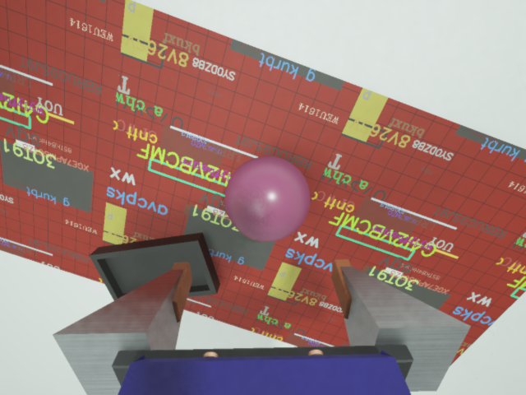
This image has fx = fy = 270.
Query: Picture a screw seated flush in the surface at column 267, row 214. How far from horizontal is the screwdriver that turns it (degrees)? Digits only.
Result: 81
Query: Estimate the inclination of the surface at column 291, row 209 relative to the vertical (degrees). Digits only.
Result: 54
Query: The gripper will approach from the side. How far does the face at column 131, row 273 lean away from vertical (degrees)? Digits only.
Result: 90
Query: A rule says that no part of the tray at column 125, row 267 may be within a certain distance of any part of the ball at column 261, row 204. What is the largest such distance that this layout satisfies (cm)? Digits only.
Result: 4.7
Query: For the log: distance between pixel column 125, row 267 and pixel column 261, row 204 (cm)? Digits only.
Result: 16.9
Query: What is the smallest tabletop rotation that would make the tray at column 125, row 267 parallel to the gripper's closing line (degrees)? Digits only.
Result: 11
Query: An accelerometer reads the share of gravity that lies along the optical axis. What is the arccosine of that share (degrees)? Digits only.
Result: 25
